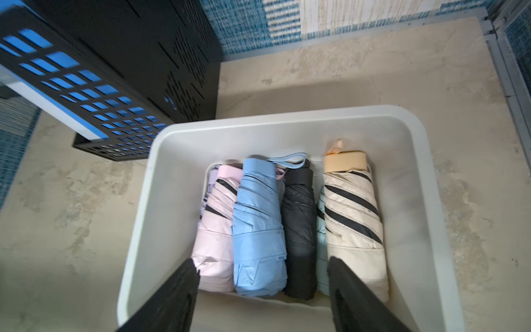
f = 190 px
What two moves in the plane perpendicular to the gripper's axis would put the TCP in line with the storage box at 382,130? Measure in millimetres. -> 124 millimetres right / 30 millimetres up
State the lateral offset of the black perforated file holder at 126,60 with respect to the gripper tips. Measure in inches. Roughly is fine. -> 6 inches left
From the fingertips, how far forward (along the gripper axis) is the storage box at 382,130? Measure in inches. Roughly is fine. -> approx. 5 inches
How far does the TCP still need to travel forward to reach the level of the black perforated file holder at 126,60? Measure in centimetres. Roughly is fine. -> approx. 17 centimetres
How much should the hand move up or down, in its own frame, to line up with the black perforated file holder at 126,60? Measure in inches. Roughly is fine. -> 4 inches up
